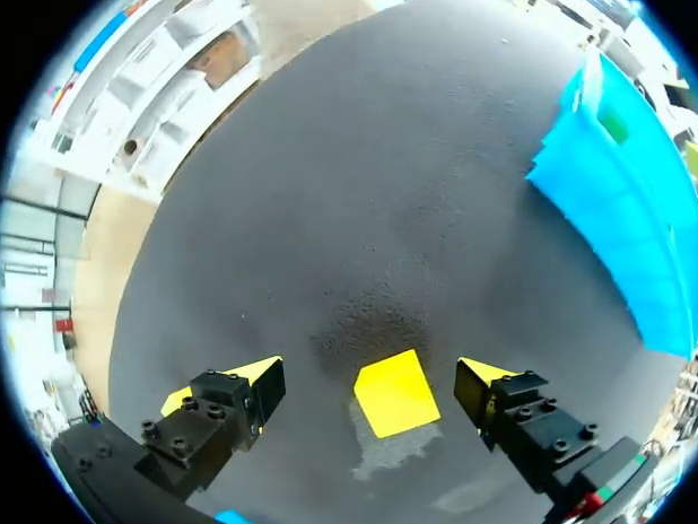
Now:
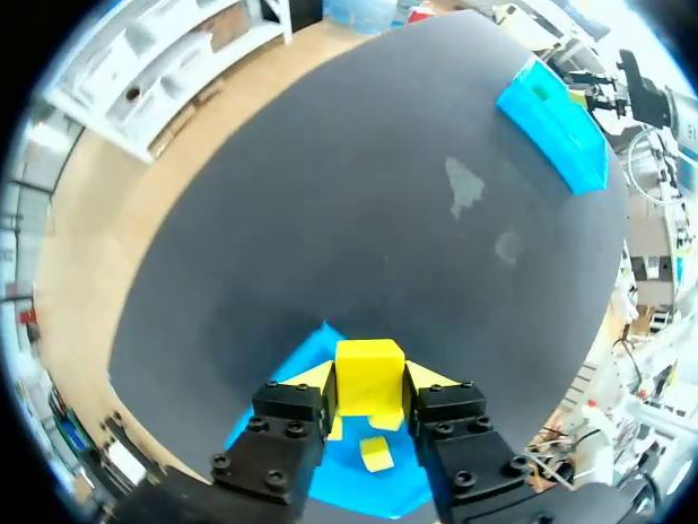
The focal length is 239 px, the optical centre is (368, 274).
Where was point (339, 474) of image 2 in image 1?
out of view
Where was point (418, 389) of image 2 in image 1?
on the gripper
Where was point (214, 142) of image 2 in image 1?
hidden
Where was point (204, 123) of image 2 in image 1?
hidden
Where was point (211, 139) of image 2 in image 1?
hidden
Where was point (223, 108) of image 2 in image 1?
hidden
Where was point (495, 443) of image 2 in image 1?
on the gripper
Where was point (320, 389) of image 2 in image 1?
on the gripper
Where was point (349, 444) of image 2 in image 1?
out of view
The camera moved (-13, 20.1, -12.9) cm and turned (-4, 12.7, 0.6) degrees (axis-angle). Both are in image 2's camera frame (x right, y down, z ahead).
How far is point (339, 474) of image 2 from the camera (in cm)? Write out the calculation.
In image 1: out of view, so can't triangulate
Depth ≈ 21.8 cm
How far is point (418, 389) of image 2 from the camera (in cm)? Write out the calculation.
In image 1: it moves with the camera, so can't triangulate
Depth ≈ 8.9 cm
